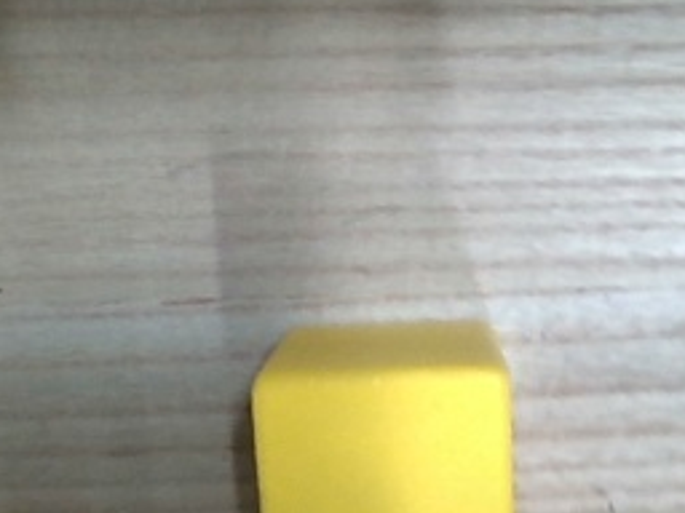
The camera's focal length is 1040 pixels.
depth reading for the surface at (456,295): 23.7cm.
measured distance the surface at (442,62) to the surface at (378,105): 1.7cm.
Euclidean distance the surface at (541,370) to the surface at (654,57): 7.5cm.
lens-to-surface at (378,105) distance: 23.3cm.
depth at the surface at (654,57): 22.7cm.
